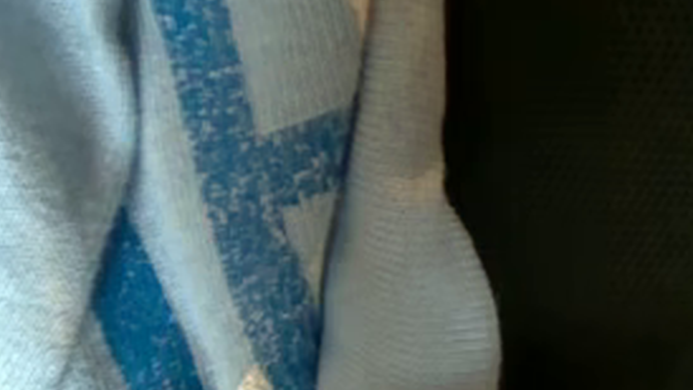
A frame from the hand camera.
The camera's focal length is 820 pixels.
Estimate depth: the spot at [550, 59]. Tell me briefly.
7.2 cm.
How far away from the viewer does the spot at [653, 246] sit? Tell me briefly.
Approximately 7.3 cm.
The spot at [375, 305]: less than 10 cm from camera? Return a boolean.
true
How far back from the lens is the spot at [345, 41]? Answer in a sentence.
It's roughly 6.9 cm from the lens.
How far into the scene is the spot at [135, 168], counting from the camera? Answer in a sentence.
I'd estimate 7.9 cm.
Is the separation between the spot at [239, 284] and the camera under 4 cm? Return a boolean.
false
